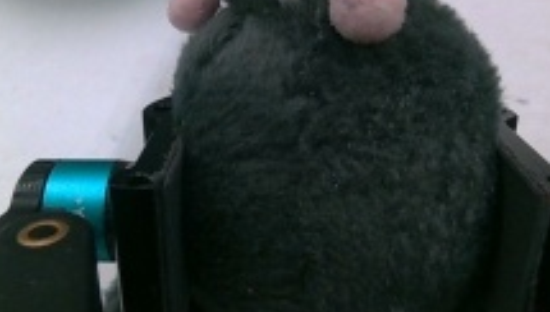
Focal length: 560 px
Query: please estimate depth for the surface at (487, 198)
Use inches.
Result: Maybe 3.1 in.
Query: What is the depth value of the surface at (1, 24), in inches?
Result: That's 9.7 in.
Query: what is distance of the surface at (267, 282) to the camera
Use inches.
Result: It's roughly 3.1 in from the lens.
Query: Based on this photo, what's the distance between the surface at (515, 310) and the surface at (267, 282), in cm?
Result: About 3.4 cm, straight-line.
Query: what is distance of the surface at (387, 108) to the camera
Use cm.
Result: It's 7.5 cm away.
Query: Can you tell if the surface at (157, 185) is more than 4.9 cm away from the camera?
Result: yes
